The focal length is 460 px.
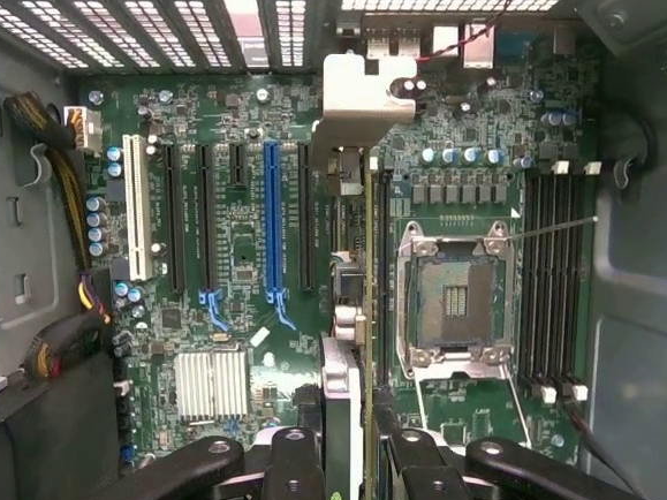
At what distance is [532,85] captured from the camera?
0.289 m

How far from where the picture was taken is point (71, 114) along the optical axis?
244 mm

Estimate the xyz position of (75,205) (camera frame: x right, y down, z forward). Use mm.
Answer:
(-152, -26, 262)

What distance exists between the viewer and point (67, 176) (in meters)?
0.252

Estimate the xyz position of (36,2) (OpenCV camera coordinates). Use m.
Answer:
(-0.117, -0.097, 0.175)

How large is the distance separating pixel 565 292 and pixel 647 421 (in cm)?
8.5

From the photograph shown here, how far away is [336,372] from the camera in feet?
0.452

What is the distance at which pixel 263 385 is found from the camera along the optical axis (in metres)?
0.290

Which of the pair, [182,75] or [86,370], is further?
[182,75]

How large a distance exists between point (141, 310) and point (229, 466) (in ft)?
0.694

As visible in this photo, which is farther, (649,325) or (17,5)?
(649,325)

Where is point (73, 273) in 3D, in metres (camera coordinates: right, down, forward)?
(-0.157, 0.014, 0.266)

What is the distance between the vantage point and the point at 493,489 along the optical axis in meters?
0.095

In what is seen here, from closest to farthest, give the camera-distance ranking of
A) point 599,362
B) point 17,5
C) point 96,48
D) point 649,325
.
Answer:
point 17,5 < point 96,48 < point 649,325 < point 599,362

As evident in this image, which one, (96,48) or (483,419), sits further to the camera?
(483,419)

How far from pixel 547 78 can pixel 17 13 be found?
284 mm

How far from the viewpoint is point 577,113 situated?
0.292 metres

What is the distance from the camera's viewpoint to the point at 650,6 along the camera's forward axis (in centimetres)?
20.5

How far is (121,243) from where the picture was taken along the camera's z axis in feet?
0.907

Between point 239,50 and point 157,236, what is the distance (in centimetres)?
12.0

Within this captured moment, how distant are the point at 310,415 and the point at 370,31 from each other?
220 millimetres

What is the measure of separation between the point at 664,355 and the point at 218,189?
0.268 m

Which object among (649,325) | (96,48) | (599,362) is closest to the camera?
(96,48)
